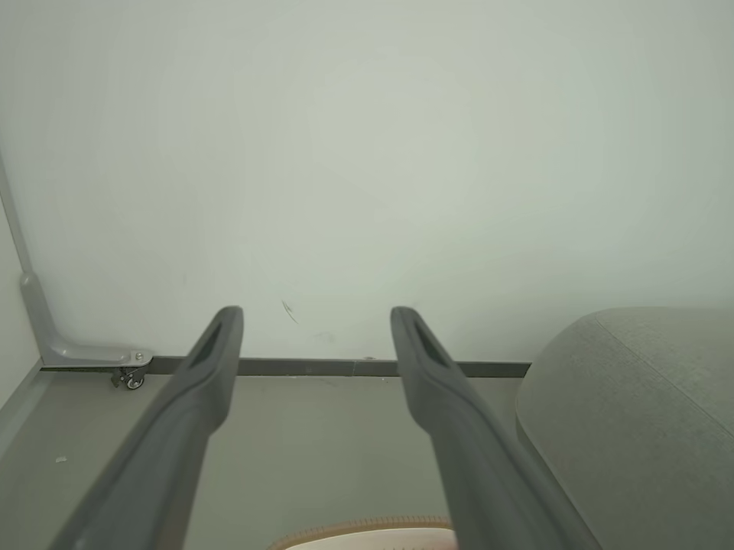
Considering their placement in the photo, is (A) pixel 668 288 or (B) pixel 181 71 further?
(A) pixel 668 288

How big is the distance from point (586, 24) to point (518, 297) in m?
0.52

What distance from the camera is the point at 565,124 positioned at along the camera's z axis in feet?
2.30

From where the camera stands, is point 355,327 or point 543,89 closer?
point 543,89

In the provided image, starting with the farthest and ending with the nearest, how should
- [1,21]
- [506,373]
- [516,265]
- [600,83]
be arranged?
[506,373]
[516,265]
[600,83]
[1,21]

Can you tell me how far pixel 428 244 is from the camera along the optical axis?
775 millimetres

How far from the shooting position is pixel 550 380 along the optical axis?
0.63 m

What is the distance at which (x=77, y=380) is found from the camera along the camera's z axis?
71.4 cm

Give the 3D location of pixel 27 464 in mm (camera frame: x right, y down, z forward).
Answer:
(-577, 323, 535)

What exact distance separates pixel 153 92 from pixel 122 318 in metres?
0.45

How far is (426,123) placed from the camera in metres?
0.67

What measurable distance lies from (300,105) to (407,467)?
681 mm

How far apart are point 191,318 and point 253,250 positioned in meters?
0.21

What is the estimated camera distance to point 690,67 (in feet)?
2.24

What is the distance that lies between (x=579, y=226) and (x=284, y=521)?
792 mm

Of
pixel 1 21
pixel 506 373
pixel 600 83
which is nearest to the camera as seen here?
pixel 1 21

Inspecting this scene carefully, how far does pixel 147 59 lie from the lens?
0.55 metres

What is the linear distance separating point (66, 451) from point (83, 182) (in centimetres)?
48.1

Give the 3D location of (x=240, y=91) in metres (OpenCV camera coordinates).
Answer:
(-0.206, -0.300, 0.593)

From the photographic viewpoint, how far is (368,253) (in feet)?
2.50

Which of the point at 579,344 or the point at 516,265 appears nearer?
the point at 579,344

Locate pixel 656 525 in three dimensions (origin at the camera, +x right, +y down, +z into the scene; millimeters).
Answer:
(336, 290, 432)

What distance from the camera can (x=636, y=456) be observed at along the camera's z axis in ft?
1.55
